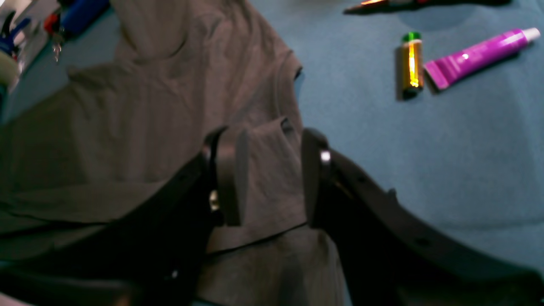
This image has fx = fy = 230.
1. What distance separates pixel (436, 22) from the camera?
(A) 28.4 cm (B) 20.2 cm
B
2. For this image, determine the depth of pixel (253, 200).
(A) 19.3 cm (B) 11.4 cm (C) 32.6 cm
A
3. What distance separates pixel (113, 58) from pixel (253, 200)?
(A) 21.9 cm (B) 34.7 cm (C) 55.0 cm
B
4. How far back from the lens is pixel (451, 133)?
(A) 34.4 cm (B) 17.9 cm
B
5. Give me the range from the camera to pixel (361, 117).
(A) 13.5 cm (B) 20.4 cm (C) 30.8 cm
B
